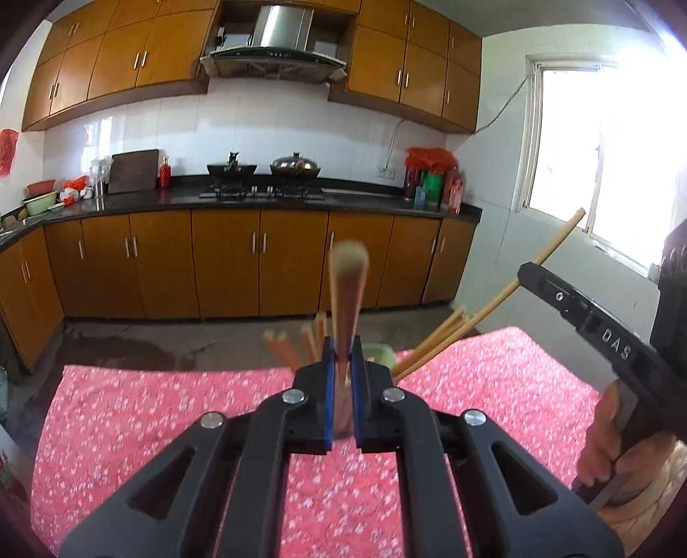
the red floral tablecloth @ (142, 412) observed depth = 29.6 centimetres
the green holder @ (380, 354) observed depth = 35.2 centimetres
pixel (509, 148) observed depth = 141.0 centimetres
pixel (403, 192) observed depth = 205.8 centimetres
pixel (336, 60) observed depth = 111.8 centimetres
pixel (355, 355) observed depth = 10.1 centimetres
